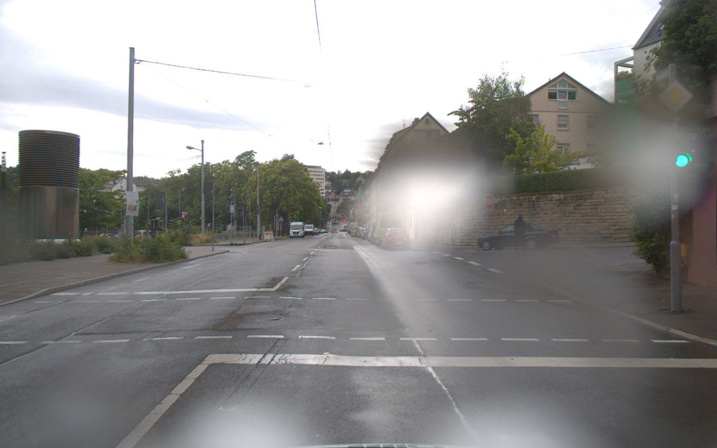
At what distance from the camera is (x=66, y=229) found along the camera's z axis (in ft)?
91.9

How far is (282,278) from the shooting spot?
17036mm

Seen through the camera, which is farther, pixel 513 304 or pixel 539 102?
pixel 539 102

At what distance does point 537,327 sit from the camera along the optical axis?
9.32 m

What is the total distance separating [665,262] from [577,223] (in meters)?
21.0

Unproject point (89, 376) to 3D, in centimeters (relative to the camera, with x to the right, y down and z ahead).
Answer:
(-292, 158, 642)

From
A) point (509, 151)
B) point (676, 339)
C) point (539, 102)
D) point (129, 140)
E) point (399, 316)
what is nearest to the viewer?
point (676, 339)

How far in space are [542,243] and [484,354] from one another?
24.7m

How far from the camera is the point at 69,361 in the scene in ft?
23.4

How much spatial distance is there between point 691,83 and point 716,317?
17.6 feet

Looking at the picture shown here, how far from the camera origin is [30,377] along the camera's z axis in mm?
6421

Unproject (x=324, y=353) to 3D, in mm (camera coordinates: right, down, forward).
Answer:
(-484, 1531, 7285)

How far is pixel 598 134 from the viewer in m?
65.3

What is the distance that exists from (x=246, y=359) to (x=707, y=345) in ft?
19.7

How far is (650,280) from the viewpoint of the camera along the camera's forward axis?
568 inches

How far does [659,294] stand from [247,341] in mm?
8838

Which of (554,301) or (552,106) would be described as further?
(552,106)

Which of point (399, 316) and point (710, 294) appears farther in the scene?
point (710, 294)

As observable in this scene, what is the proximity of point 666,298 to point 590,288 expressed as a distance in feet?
7.34

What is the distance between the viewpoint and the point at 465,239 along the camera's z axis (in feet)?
130

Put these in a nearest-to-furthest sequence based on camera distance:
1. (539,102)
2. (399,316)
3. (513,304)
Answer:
1. (399,316)
2. (513,304)
3. (539,102)

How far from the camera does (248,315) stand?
10.2 m

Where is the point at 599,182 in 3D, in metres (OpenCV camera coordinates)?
(13.31, -2.03, 34.17)
